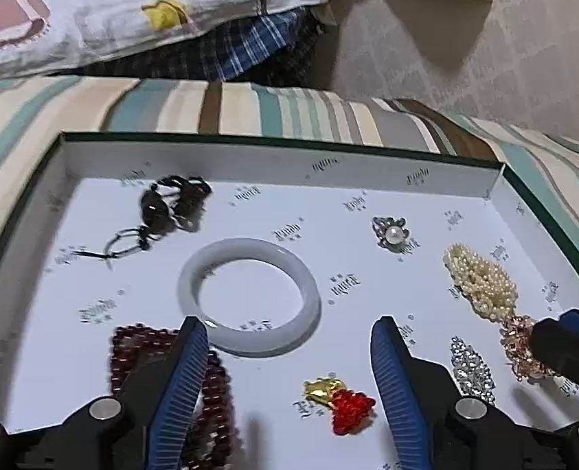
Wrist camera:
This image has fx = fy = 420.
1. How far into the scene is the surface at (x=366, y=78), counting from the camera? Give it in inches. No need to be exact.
39 in
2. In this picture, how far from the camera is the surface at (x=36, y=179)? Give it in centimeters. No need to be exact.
20 cm
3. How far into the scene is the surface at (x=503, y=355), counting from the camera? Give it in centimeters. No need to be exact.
20 cm
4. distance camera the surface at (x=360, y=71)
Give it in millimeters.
986 mm
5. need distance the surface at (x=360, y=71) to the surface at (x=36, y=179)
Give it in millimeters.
923 mm
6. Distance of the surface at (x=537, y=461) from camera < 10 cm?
yes
